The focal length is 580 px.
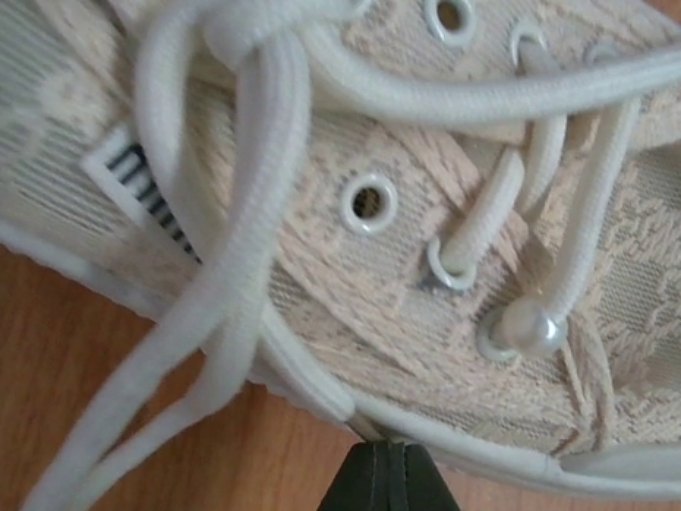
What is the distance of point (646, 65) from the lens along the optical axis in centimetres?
8.2

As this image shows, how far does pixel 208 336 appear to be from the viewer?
2.68 inches

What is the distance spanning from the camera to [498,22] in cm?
7.8

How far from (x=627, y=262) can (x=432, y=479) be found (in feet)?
0.198

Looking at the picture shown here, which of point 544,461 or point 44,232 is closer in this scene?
point 44,232

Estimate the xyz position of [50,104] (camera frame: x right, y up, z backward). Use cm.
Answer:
(-3.0, 1.6, -6.3)

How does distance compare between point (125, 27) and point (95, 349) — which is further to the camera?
point (95, 349)

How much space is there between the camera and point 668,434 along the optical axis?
0.092 meters

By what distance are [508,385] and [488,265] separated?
0.79 inches

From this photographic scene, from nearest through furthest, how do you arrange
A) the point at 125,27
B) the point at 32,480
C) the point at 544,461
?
the point at 125,27
the point at 544,461
the point at 32,480

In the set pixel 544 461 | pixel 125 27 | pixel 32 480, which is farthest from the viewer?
pixel 32 480

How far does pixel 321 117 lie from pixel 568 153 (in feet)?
0.127

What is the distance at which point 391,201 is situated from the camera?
76 mm

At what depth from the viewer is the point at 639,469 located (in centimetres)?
9.3

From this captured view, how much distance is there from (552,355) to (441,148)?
0.037m

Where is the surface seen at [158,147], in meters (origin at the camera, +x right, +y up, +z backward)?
(-0.019, 0.011, -0.062)

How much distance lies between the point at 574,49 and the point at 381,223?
4.2cm

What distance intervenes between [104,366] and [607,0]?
0.381 feet

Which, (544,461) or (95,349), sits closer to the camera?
(544,461)

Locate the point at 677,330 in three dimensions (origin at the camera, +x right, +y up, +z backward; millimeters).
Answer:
(64, -14, -103)

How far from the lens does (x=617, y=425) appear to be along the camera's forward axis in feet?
0.300

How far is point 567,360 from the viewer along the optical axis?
0.086 metres

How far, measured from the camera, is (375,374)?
81 mm
